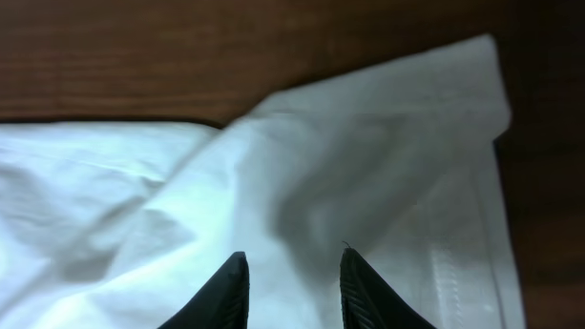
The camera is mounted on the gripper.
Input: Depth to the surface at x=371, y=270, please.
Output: 7.8 centimeters
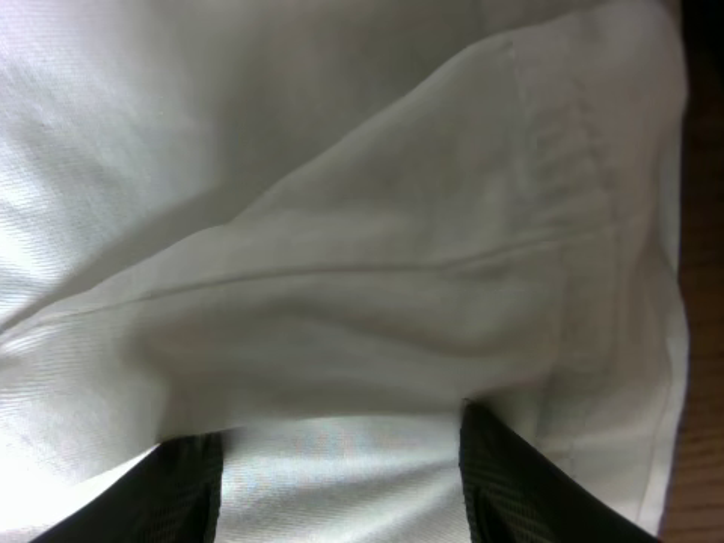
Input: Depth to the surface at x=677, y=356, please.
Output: 9.1 centimeters
